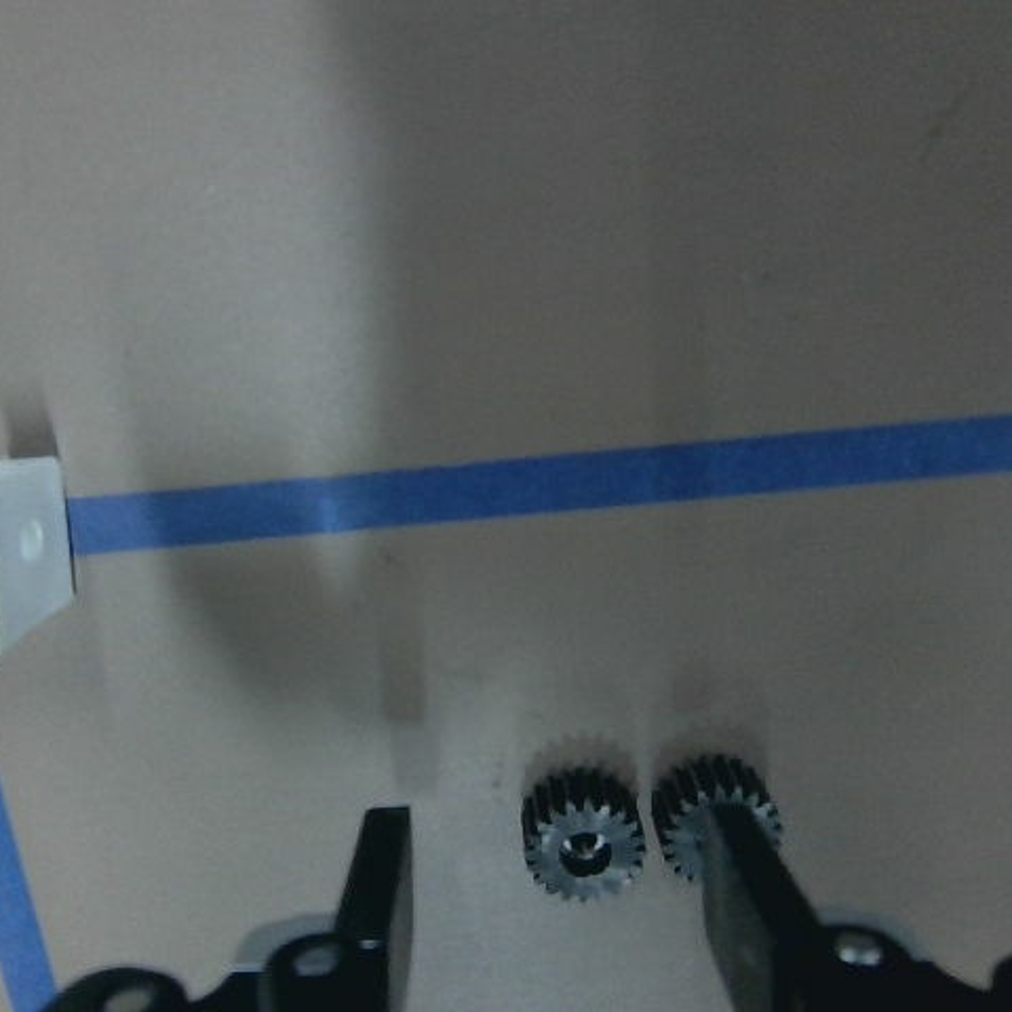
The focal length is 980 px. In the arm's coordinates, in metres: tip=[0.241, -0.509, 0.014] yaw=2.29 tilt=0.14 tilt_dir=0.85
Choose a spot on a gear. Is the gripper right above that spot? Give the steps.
Gear: pixel (580, 816)
Spot straight below the gripper: (548, 808)
Gap right in the image ≈ 0.005 m
Gap up in the image ≈ -0.002 m
Image right, in the arm's axes = (cos(yaw), sin(yaw)) = (cos(2.29), sin(2.29)) = (-0.659, 0.752)
Image up, in the arm's axes = (-sin(yaw), cos(yaw)) = (-0.752, -0.659)
Move = gap right × image right + gap up × image up = 0.005 × (-0.659, 0.752) + (-0.002) × (-0.752, -0.659) = (-0.002, 0.005) m
New position = tip + move = (0.241, -0.509) + (-0.002, 0.005) = (0.239, -0.504) m
Distance to move = √((-0.002)² + 0.005²) = 0.005 m
Lined up (within 0.02 m)? 0.005 < 0.02, so yes
